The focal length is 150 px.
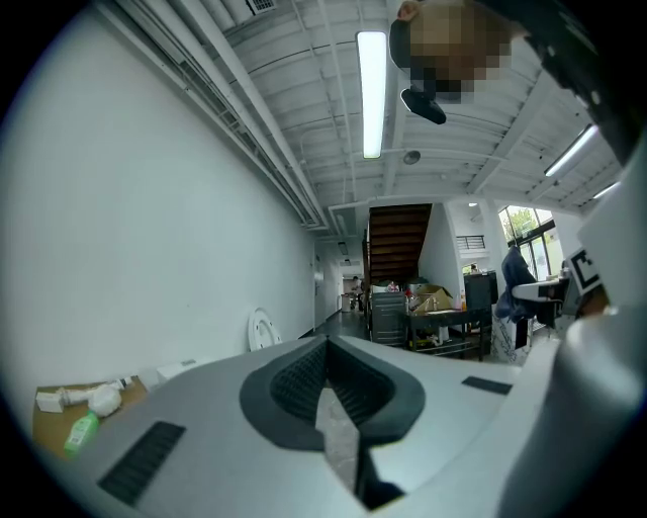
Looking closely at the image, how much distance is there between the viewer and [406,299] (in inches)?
79.19

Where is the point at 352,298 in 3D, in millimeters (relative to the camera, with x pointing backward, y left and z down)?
(-4983, -984, 1287)

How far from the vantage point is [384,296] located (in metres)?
2.09

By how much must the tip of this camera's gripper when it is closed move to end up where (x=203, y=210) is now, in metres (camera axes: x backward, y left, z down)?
(-0.824, 0.899, -0.427)

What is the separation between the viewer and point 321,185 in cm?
228.0

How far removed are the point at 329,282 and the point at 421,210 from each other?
3188 mm

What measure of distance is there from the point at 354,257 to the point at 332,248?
0.82 metres

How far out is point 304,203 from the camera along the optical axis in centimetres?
222.6

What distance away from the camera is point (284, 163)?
1552 millimetres

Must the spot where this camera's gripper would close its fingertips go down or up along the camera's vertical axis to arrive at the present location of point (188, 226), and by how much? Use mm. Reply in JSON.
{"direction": "up", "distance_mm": 289}

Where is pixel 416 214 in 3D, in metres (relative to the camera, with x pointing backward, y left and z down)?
(-2.672, -1.840, -0.911)

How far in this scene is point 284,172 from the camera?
1.56 meters

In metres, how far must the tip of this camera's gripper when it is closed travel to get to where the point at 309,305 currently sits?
3.09

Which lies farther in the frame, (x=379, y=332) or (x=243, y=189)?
(x=379, y=332)

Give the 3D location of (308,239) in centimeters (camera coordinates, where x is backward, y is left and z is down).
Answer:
(-331.4, 31.5, -47.7)

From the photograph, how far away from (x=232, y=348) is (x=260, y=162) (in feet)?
5.96

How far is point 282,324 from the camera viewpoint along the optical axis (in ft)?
6.42

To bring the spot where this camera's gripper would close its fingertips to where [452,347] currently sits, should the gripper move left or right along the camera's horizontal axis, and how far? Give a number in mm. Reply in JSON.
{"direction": "right", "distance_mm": 1597}

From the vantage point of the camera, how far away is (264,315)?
1.46 m

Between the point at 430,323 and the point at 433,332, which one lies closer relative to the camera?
the point at 430,323

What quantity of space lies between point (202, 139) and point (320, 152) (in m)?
1.31

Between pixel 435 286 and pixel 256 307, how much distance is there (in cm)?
243.6

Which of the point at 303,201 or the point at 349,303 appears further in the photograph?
the point at 349,303

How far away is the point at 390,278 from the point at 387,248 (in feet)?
3.23

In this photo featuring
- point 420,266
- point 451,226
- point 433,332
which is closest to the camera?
point 433,332

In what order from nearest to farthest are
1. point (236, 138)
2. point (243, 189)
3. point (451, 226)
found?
point (236, 138) → point (243, 189) → point (451, 226)

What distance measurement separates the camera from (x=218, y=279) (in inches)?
41.71
